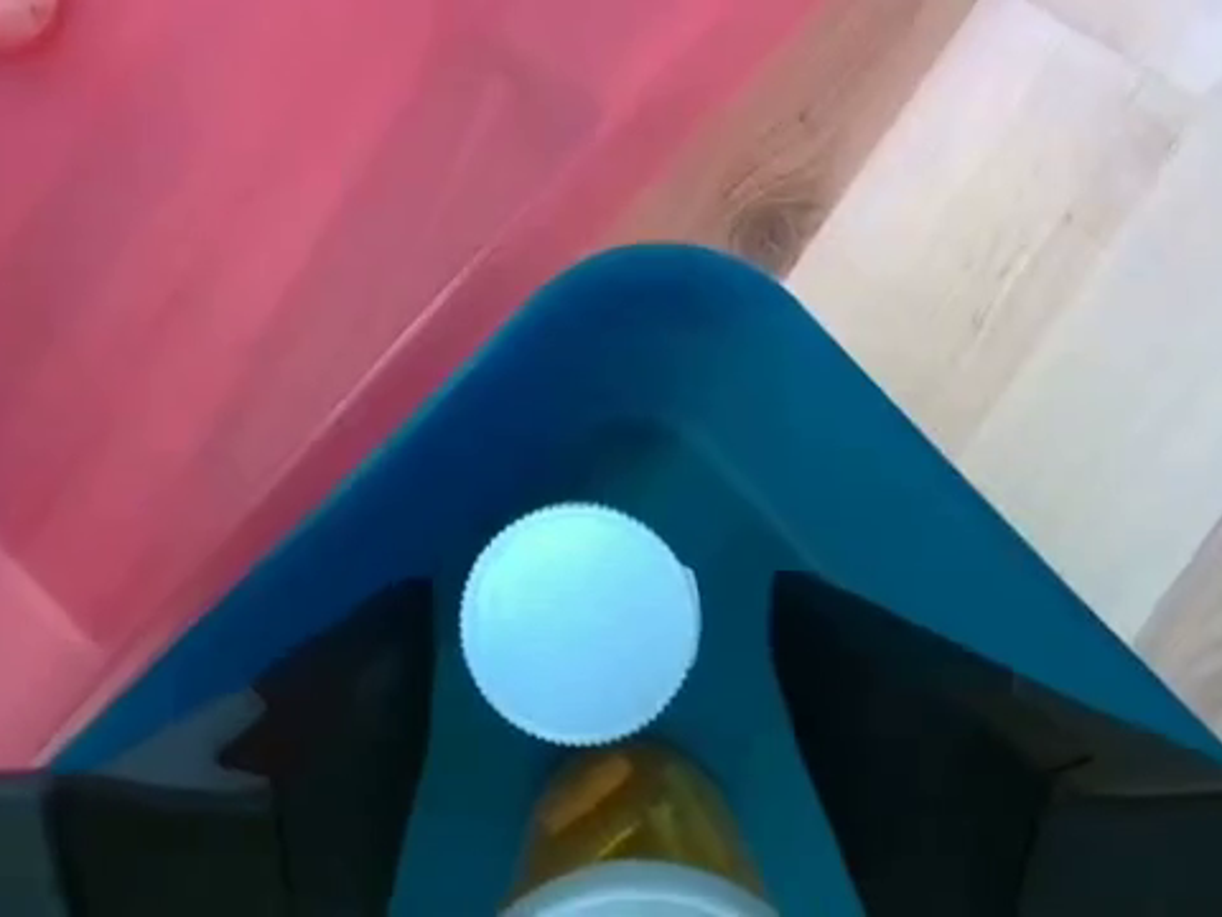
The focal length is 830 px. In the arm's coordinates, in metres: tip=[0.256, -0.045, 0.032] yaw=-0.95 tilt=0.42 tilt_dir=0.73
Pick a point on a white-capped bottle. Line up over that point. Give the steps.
White-capped bottle: at (579, 625)
Going straight down, the gripper lands at: (597, 610)
Gap right in the image ≈ -0.002 m
Gap up in the image ≈ 0.000 m
Image right, in the arm's axes = (cos(yaw), sin(yaw)) = (cos(-0.95), sin(-0.95)) = (0.582, -0.813)
Image up, in the arm's axes = (-sin(yaw), cos(yaw)) = (0.813, 0.582)
Move = gap right × image right + gap up × image up = -0.002 × (0.582, -0.813) + 0.000 × (0.813, 0.582) = (-0.001, 0.002) m
Target = tip + move = (0.256, -0.045) + (-0.001, 0.002) = (0.255, -0.043) m
Length of the move = √((-0.001)² + 0.002²) = 0.002 m
Already lined up (within 0.02 m)? 0.002 < 0.02, so yes
